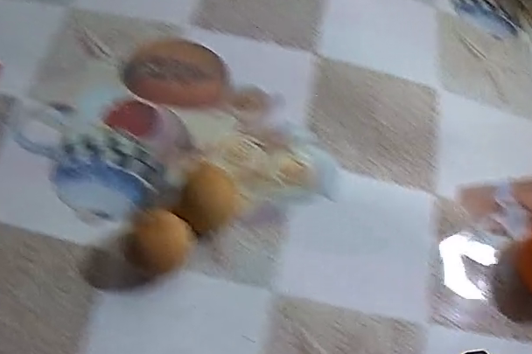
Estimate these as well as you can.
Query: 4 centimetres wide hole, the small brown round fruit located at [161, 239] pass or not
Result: Yes.
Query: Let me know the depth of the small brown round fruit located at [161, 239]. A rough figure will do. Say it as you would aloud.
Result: Twenty centimetres.
